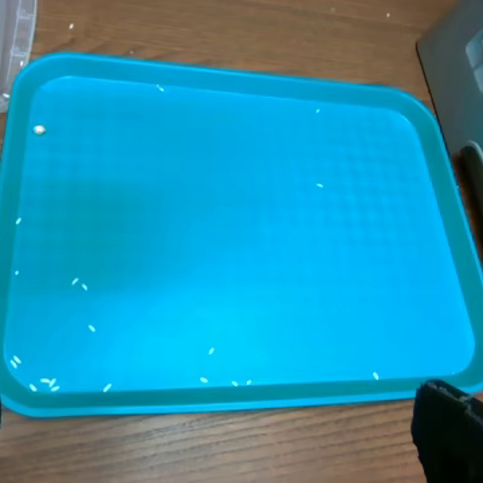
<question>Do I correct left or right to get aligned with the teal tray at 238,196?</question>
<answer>Hmm, right.</answer>
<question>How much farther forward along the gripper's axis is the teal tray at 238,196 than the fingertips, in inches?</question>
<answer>11.5 in from the fingertips.</answer>
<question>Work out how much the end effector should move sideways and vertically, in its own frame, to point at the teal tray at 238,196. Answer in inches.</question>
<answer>Go 1.1 in right and 2.4 in down.</answer>
